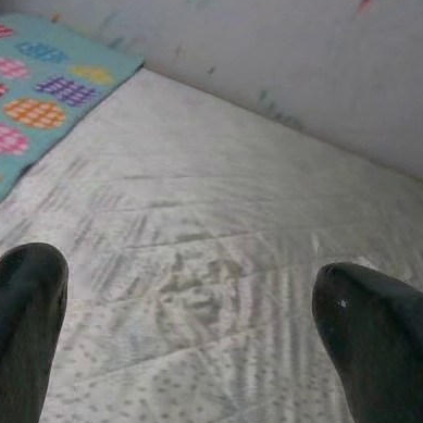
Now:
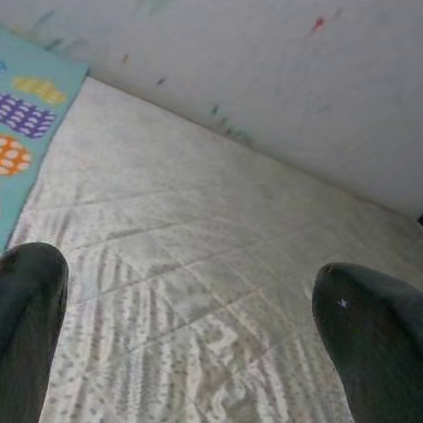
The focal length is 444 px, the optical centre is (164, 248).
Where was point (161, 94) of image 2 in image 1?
[212, 82]
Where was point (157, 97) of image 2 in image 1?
[207, 85]
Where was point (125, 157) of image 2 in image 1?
[158, 126]
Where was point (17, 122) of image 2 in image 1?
[65, 95]
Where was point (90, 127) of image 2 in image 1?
[132, 103]
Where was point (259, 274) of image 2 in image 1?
[266, 223]
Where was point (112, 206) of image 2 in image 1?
[133, 159]
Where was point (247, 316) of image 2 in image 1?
[238, 249]
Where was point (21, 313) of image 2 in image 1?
on the gripper
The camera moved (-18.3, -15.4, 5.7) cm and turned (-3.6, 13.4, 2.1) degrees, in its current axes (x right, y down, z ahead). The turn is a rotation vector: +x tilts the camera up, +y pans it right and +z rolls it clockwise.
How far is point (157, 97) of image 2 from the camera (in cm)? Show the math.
Same point in image 1: (207, 85)
Lens distortion: small
Without the rotation = (207, 85) rotated by (3.6, -13.4, -2.1) degrees = (96, 52)
Parallax in x = 96 - 157 = -61 px
Pixels from centre = 96 - 164 = -68 px
Depth = (focal length · move right - pixels from centre · move ahead) / parallax = (444 · (-18.3) - (-68) · 5.7) / (-61) = (-8125.2 - (-387.6)) / (-61) = -7737.6 / (-61) = 126.8 cm
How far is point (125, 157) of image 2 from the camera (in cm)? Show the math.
Same point in image 1: (158, 126)
Lens distortion: small
Without the rotation = (158, 126) rotated by (3.6, -13.4, -2.1) degrees = (45, 93)
Parallax in x = 45 - 125 = -80 px
Pixels from centre = 45 - 164 = -119 px
Depth = (focal length · move right - pixels from centre · move ahead) / parallax = (444 · (-18.3) - (-119) · 5.7) / (-80) = (-8125.2 - (-678.3)) / (-80) = -7446.9 / (-80) = 93.1 cm
